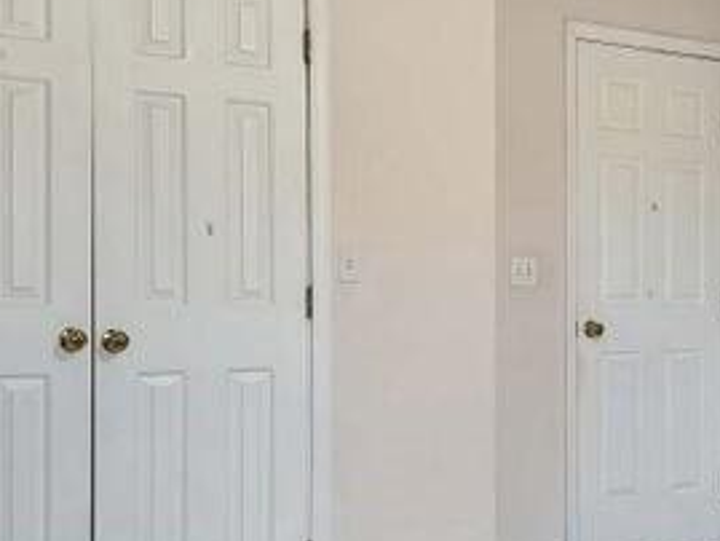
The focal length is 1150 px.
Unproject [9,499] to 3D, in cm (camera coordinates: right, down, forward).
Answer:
(-93, 62, 329)

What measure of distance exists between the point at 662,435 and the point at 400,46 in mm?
2052

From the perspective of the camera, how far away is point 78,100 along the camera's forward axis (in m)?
3.41

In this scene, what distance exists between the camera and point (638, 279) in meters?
4.70

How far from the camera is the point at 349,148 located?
3706 millimetres

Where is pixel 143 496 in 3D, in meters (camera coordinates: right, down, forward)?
(-0.61, 0.65, 3.44)

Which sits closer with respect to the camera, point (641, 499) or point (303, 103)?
point (303, 103)

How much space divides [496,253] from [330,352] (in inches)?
39.0

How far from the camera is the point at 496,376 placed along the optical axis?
168 inches

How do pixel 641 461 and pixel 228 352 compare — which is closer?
pixel 228 352

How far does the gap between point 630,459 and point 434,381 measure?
1279 millimetres

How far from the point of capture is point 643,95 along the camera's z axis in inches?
186

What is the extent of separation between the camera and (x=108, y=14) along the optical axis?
345 centimetres

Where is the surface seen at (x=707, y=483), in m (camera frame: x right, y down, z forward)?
(1.51, 0.93, 4.82)

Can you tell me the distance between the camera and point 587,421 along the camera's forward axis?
4.58m

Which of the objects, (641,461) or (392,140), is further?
(641,461)

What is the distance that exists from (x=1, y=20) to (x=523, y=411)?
2297 mm

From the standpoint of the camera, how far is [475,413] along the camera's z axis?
3.88 metres

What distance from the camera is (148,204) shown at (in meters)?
3.48

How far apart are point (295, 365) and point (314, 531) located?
520mm

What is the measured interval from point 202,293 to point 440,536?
1.12m
